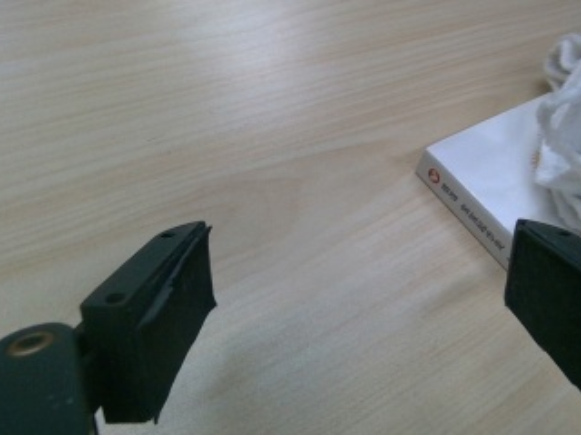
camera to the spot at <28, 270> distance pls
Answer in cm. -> 14.1 centimetres, roughly.
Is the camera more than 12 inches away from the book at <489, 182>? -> No
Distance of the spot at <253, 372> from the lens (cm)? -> 12.5 centimetres, roughly.
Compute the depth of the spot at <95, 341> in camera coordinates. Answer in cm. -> Looks like 6.5 centimetres.
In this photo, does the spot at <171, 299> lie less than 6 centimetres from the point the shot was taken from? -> No
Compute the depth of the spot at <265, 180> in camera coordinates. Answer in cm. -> About 16.6 centimetres.
